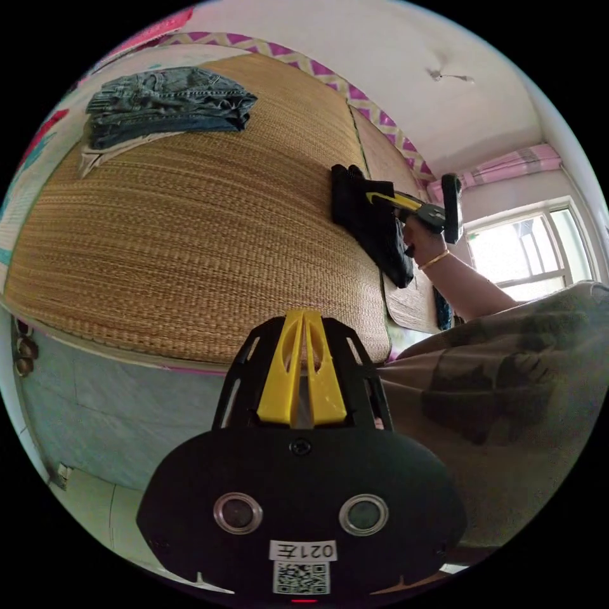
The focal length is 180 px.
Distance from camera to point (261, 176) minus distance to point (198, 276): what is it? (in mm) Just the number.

89

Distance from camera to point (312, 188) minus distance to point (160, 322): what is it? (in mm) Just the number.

222

